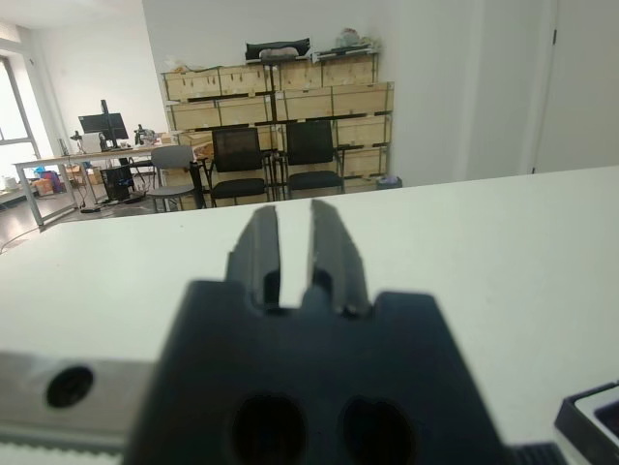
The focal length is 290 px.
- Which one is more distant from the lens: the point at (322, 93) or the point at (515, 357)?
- It's the point at (322, 93).
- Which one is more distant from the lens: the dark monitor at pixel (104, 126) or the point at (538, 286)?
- It's the dark monitor at pixel (104, 126).
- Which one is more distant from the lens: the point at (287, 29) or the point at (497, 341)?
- It's the point at (287, 29).
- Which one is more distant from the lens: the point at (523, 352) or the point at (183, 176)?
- It's the point at (183, 176).
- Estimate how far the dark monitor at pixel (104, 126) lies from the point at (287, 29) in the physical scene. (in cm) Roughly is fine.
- Around 207 cm.
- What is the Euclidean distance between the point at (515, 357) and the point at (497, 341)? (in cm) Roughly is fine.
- Close to 2 cm.
